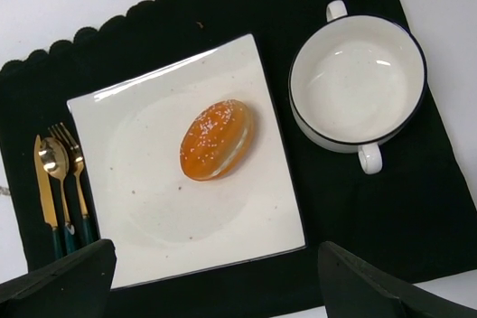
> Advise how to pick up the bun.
Grip its sides gently, without squashing it
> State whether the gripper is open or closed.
Open, jaws wide apart
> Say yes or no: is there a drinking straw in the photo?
No, there is no drinking straw in view.
> Can you tell how far the white two-handled bowl at [356, 79] is from the camera (cm)?
approx. 32.6 centimeters
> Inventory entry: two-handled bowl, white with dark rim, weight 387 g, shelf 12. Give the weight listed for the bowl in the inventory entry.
387 g
> How long does the orange bun at [216, 138] measure from end to end (cm)?
approx. 8.5 centimeters
